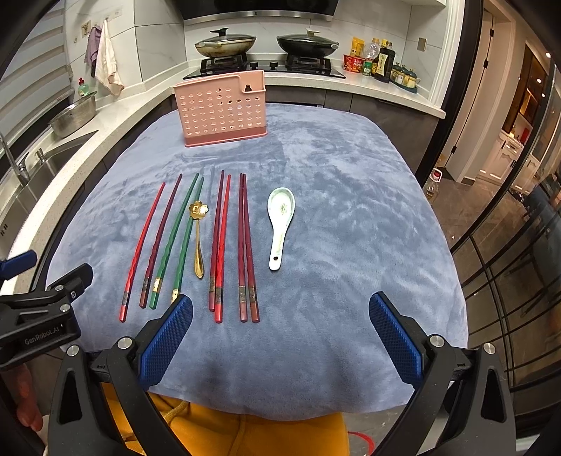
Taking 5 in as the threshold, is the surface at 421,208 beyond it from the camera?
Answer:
yes
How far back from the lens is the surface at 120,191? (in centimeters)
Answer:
32.7
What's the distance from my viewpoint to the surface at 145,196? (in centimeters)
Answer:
31.9
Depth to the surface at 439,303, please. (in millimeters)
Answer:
217
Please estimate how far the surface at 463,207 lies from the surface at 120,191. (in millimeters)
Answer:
2379
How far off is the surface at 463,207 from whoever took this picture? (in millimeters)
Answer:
1528
